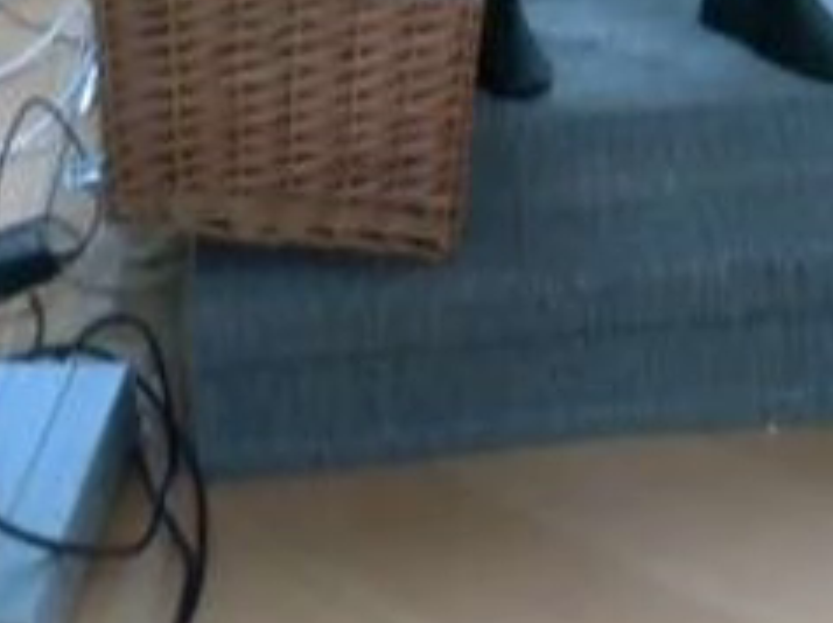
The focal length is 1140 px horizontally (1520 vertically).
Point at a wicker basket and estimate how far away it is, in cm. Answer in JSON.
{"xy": [285, 82], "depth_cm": 88.2}
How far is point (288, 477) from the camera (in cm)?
96.8
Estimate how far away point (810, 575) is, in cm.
85.9
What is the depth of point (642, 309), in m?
0.93
